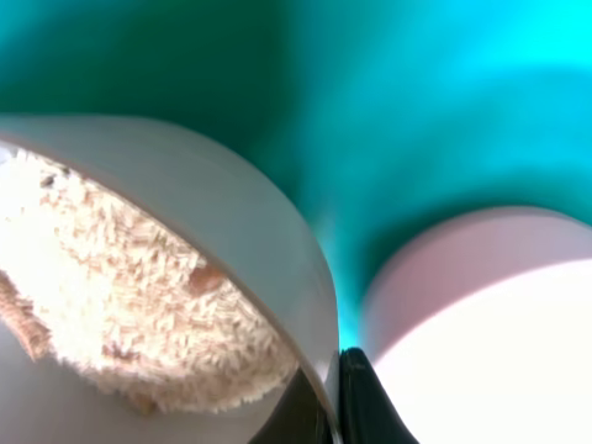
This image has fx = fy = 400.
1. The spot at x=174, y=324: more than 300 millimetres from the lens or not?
No.
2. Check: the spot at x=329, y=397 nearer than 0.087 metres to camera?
Yes.
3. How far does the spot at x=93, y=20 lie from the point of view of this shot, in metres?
0.107 metres.
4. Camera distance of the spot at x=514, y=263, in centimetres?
9.8 centimetres.
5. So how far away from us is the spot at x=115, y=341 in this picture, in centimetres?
15.1 centimetres.
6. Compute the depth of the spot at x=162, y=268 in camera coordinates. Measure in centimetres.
13.9 centimetres.
